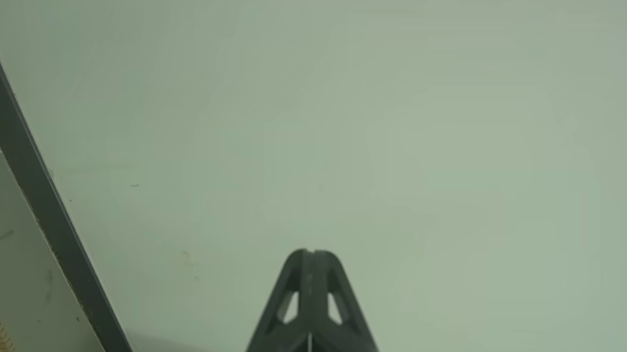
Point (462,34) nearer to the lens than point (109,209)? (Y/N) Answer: Y
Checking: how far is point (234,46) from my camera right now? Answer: about 21.7 in
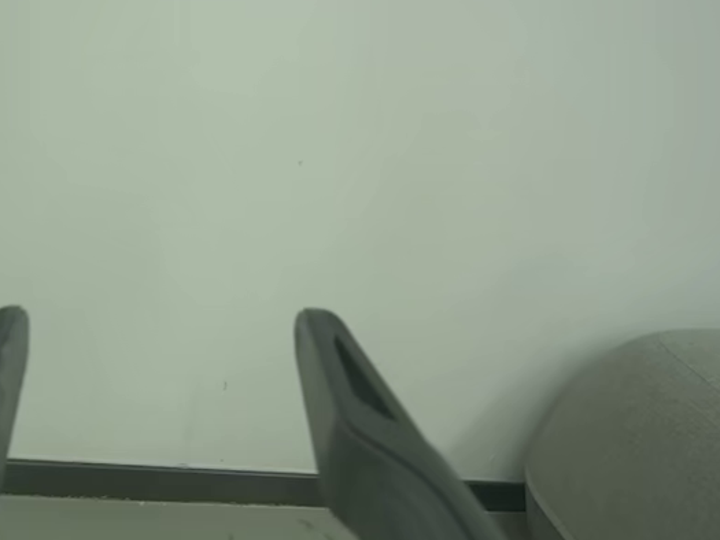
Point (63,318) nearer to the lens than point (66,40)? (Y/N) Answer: N
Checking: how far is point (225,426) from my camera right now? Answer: about 29.3 in
